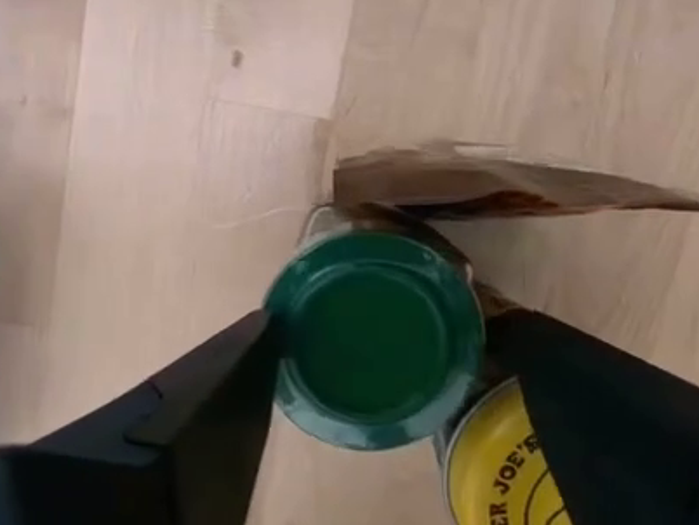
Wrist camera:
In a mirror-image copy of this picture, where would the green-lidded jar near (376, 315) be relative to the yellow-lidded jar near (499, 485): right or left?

right

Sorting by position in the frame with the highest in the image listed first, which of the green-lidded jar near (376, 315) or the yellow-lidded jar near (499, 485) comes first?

the green-lidded jar

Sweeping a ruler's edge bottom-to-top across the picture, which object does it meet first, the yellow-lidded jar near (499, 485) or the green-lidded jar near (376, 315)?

the yellow-lidded jar

